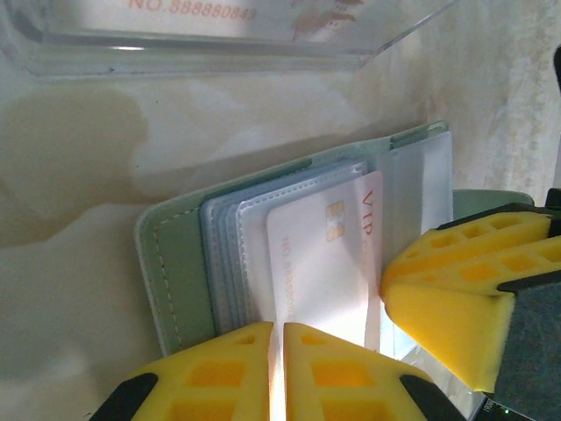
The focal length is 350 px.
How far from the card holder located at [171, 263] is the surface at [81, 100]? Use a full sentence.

The estimated distance from the card holder located at [171, 263] to the surface at [81, 100] is 3.8cm.

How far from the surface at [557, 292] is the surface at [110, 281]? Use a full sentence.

The estimated distance from the surface at [557, 292] to the surface at [110, 281] is 11.1cm.

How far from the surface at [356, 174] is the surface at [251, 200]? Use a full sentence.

The estimated distance from the surface at [356, 174] to the surface at [251, 200] is 4.2cm.

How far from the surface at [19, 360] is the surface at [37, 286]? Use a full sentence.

The estimated distance from the surface at [19, 360] to the surface at [37, 286] is 1.4cm.

